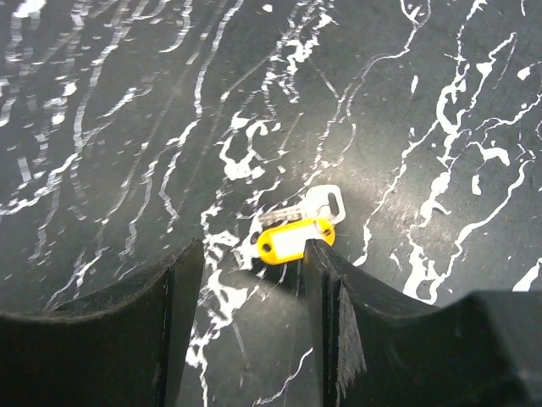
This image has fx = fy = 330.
What is the depth gap between the gripper fingertips and the yellow key tag @ (281, 243), along the approach direction only, in metres? Approx. 0.030 metres.
Verify: TCP axis passes within 0.03 metres of the yellow key tag @ (281, 243). No.
